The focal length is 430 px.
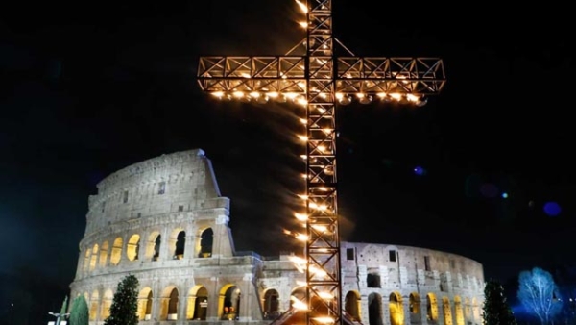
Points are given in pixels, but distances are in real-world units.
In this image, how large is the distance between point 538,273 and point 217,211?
4360 centimetres

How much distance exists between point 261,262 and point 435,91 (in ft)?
64.7

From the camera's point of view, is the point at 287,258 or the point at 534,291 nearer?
the point at 287,258

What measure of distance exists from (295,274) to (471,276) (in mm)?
21716

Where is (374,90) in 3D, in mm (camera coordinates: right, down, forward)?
(3303, -2719, 16312)

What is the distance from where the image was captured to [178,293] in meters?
32.0

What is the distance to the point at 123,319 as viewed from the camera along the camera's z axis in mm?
23656

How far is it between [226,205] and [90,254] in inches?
650

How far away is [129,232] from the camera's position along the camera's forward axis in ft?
115

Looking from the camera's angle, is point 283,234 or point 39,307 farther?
point 39,307

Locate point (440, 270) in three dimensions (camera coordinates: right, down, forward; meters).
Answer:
(13.74, 9.75, 38.75)

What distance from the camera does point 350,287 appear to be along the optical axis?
3450cm

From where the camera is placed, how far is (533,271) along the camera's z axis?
178 ft

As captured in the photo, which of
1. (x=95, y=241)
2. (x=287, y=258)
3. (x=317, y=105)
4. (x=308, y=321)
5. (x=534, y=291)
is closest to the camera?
(x=308, y=321)

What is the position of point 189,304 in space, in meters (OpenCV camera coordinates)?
(-6.95, 10.00, 30.30)

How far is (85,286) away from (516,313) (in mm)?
56110

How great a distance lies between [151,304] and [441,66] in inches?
1131

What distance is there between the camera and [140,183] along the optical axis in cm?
3575

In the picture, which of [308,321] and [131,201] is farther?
[131,201]

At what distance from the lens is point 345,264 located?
35094 mm

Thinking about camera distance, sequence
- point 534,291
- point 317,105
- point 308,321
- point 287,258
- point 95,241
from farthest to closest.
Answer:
point 534,291, point 95,241, point 287,258, point 317,105, point 308,321

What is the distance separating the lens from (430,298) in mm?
39062

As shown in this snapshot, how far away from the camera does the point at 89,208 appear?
42.2 m
